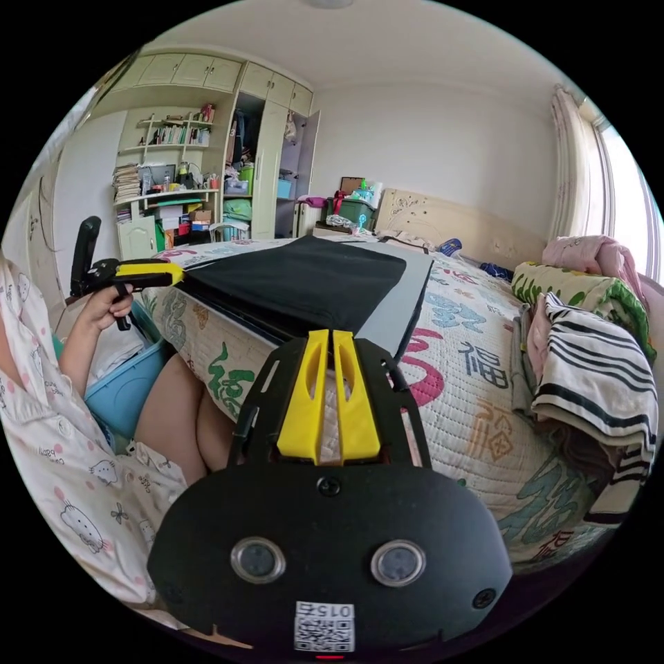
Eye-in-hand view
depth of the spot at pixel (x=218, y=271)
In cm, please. 66.0 centimeters.
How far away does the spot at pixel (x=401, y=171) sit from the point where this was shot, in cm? 367.2 centimeters.
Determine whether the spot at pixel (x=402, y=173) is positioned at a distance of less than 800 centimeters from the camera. Yes.
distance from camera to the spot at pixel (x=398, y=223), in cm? 426.8 centimeters.
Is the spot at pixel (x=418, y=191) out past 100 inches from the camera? Yes.
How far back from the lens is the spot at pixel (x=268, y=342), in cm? 45.4 centimeters.
